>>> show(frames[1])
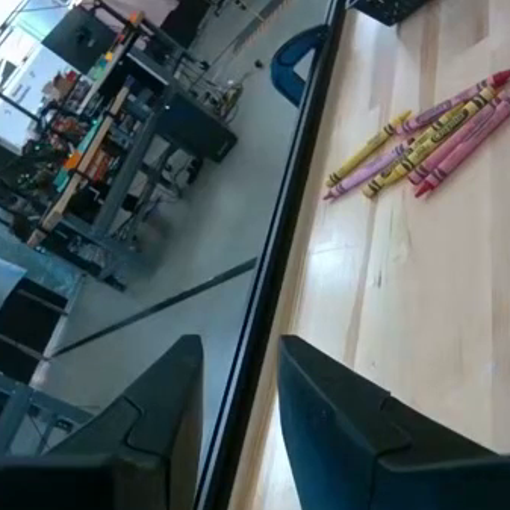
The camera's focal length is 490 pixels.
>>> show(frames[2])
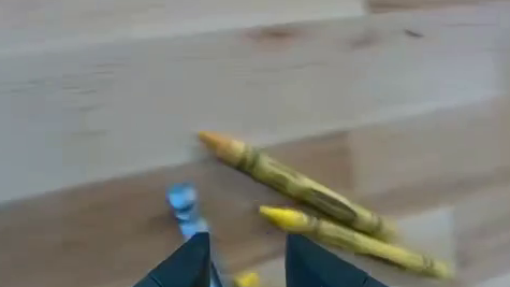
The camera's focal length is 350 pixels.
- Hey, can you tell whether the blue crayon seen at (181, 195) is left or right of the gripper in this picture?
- left
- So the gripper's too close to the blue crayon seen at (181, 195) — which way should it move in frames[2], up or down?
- down
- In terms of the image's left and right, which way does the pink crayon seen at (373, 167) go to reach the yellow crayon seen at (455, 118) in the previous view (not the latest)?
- right
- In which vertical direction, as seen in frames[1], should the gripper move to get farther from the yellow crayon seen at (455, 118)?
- down
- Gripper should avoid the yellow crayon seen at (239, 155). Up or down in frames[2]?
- down
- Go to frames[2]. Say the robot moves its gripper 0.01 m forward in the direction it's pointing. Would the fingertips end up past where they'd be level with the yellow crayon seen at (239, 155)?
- nope
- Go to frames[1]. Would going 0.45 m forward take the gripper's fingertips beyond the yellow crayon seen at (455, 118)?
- yep
